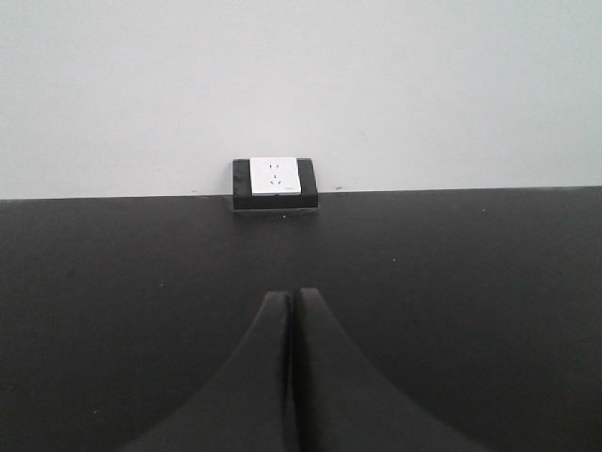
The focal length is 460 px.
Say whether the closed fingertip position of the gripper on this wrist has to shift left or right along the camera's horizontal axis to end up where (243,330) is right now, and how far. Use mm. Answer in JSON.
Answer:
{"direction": "left", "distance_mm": 48}

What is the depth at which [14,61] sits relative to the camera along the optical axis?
2.461ft

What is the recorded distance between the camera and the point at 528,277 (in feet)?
1.872

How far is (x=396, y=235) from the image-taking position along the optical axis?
686mm

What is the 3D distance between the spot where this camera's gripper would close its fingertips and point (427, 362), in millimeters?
334

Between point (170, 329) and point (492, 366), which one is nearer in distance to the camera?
point (492, 366)

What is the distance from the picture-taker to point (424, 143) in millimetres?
882

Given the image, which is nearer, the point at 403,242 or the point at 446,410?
the point at 446,410

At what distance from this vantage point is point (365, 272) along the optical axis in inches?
22.66

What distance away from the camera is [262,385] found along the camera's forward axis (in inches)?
2.93

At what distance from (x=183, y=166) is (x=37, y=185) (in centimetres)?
25.5

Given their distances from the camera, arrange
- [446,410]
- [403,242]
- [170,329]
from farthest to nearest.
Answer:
1. [403,242]
2. [170,329]
3. [446,410]

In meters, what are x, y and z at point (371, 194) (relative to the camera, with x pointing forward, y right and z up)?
(0.873, 0.148, 0.021)

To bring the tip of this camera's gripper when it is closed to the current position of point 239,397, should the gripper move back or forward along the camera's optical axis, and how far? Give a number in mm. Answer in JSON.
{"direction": "back", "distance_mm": 50}

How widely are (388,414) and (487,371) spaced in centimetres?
38.7

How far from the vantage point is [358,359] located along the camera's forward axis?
0.082m

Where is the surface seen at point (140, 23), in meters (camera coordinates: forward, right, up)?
(0.753, -0.245, 0.294)

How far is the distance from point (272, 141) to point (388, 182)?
0.788 feet

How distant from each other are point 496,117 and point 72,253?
76.2cm

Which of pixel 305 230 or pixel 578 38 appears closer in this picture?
pixel 305 230

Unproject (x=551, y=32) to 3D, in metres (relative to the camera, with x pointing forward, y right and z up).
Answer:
(0.841, 0.466, 0.311)

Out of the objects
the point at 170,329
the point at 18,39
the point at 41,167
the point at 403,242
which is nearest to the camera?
the point at 170,329

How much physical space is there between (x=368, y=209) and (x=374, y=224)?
71mm

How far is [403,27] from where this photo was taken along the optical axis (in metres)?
0.804

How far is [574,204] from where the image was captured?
0.837 m

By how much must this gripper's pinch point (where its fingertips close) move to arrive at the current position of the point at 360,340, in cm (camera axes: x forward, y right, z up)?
(32.1, 6.5, -9.8)

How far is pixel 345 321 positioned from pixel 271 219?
0.971 feet
